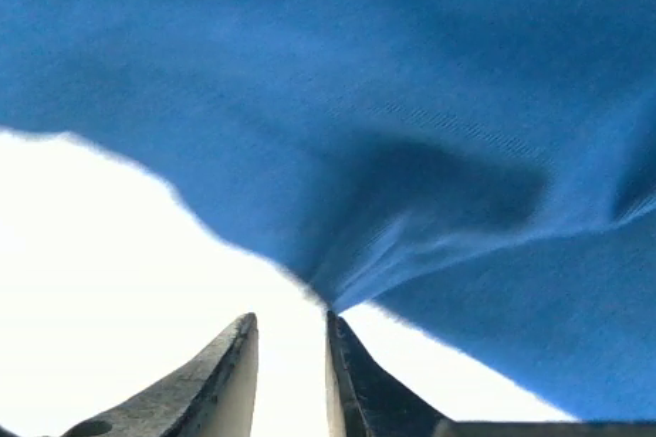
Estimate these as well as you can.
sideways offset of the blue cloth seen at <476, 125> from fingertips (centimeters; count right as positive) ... +4.1
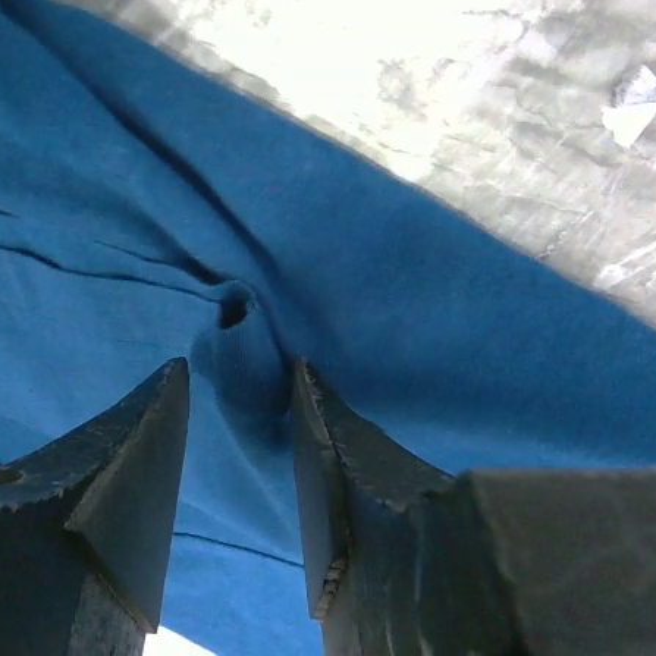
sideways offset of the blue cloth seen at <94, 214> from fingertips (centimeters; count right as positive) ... -3.8
